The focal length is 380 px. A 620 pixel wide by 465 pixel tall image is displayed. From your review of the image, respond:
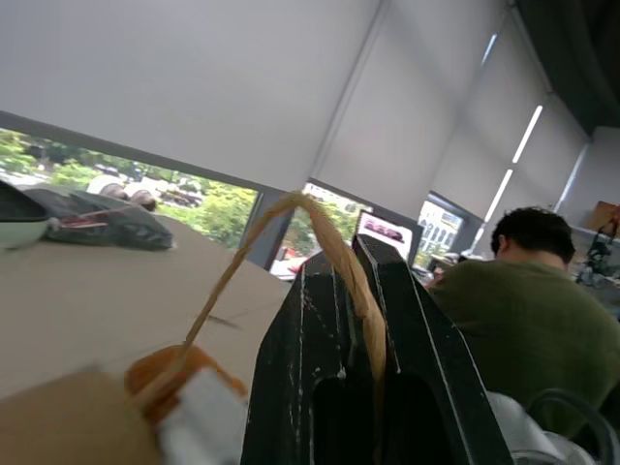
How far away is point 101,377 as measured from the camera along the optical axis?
0.27 metres

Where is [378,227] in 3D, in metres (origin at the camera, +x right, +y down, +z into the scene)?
(0.270, -0.025, 1.643)

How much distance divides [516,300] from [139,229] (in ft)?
2.59

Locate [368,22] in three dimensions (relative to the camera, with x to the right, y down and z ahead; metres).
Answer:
(0.205, -0.819, 1.474)

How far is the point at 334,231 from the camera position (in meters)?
0.08

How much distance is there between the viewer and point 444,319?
0.220 ft

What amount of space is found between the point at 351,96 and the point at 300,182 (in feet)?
1.43

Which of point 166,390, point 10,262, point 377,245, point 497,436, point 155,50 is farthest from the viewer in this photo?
point 155,50

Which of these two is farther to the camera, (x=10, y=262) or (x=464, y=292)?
(x=464, y=292)

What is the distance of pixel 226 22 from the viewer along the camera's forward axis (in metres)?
0.93

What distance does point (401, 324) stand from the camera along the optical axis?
6.4 cm

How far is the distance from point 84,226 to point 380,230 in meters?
1.29

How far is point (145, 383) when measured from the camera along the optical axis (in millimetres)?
248

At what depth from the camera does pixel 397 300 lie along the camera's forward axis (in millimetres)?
68

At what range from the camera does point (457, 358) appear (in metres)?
0.06

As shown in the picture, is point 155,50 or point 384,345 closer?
point 384,345
